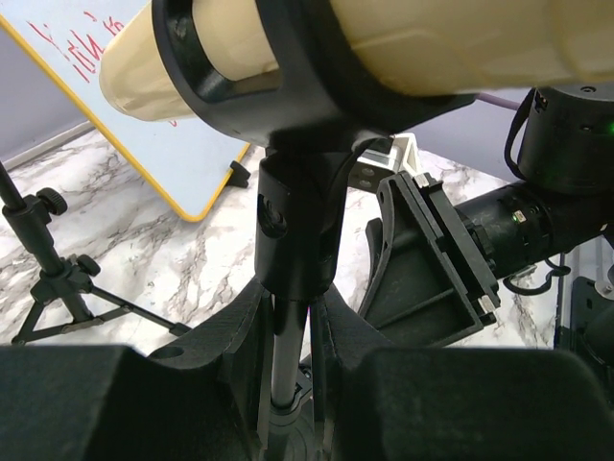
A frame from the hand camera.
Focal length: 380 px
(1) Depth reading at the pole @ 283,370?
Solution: Around 13.3 centimetres
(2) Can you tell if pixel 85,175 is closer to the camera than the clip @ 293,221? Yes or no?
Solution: No
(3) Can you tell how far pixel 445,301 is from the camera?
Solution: Around 20.3 centimetres
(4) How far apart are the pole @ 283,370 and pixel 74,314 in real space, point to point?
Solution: Around 29.2 centimetres
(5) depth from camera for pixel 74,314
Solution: Around 34.0 centimetres
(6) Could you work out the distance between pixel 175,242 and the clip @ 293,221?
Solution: Around 39.2 centimetres
